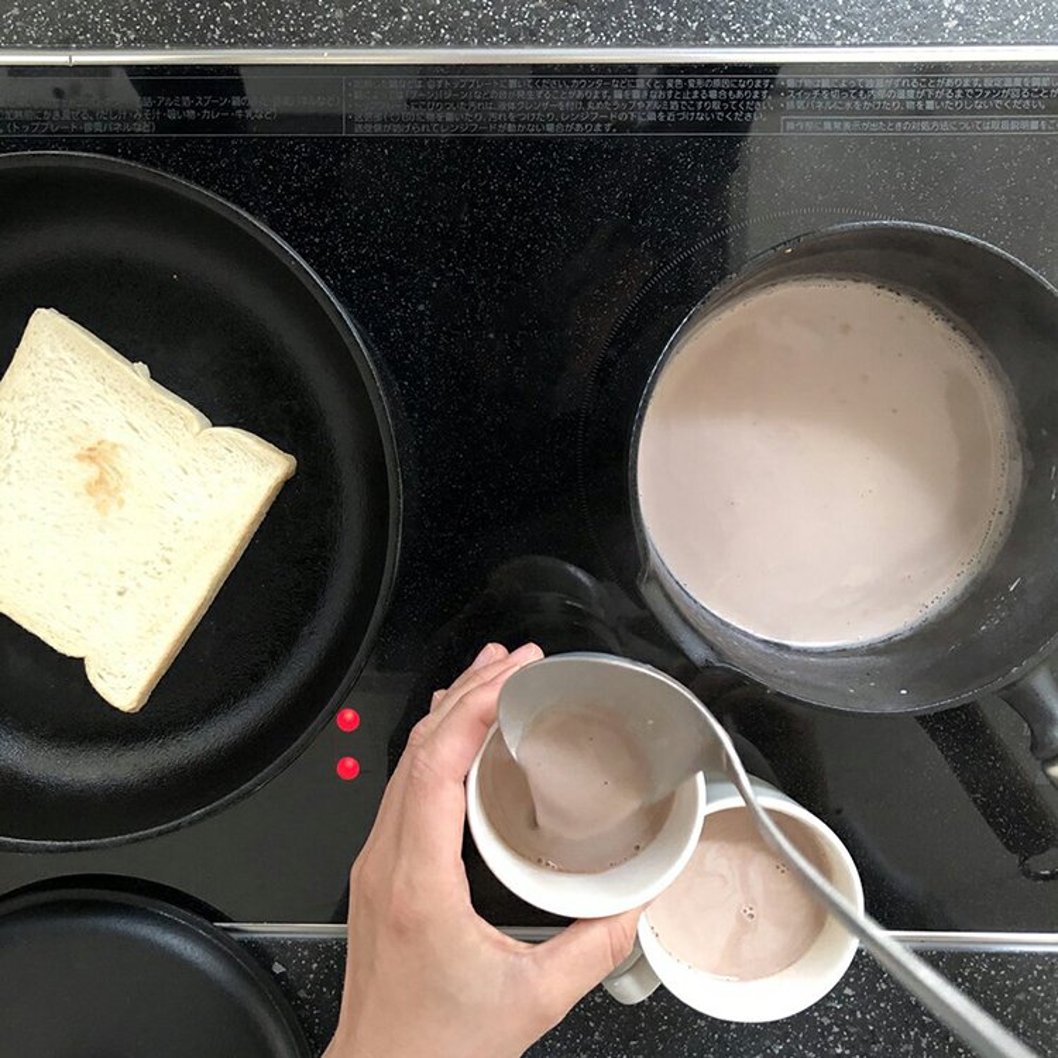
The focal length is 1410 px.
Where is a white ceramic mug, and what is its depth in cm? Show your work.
Position in the image: (762, 990)
Endpoints: (621, 1002), (844, 847)
Apparent size = √((844 - 621)² + (1002 - 847)²) = 272 px
Real size ≈ 10.5 cm
Depth = focal length × real size / apparent size = 1410 × 10.5 / 272 = 54.4 cm
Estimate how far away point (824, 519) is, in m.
0.576
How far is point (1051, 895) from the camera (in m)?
0.584
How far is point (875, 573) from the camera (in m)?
0.581
